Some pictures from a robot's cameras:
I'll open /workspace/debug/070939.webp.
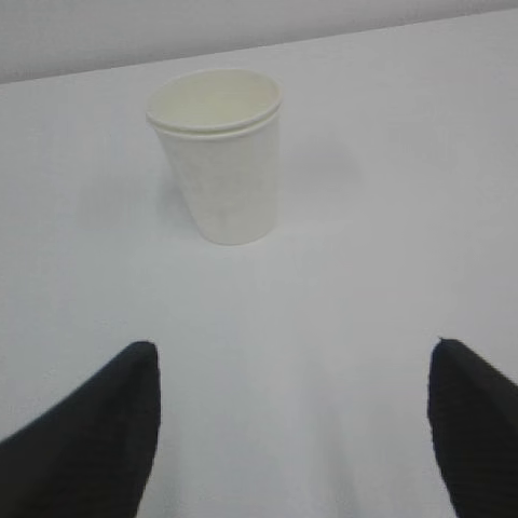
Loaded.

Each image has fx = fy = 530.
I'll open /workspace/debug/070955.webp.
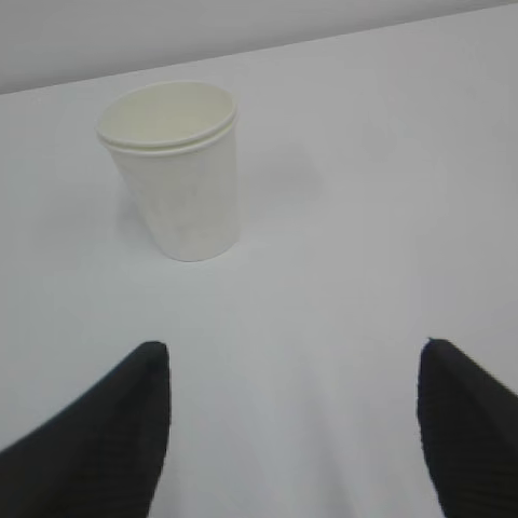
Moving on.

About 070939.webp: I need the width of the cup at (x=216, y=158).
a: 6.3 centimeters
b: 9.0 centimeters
a
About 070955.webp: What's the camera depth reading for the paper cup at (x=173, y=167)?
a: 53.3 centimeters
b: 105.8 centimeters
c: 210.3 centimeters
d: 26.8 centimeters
d
